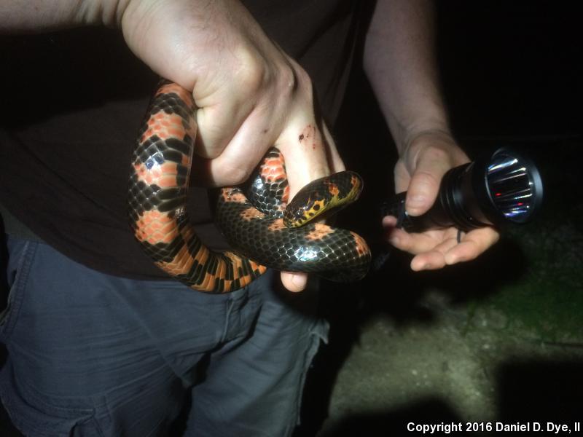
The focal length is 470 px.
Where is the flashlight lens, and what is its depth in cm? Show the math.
Pixel: (511, 186)
Edges: (501, 152), (522, 221)
Apparent size = √((522 − 501)² + (221 − 152)²) = 72 px
Physical size ≈ 6.2 cm
Distance from the camera = focal length × physical size ÷ apparent size = 470 × 6.2 ÷ 72 = 40.5 cm
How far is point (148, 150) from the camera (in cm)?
28.4
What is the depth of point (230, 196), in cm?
36.9
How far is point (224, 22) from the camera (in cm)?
25.6
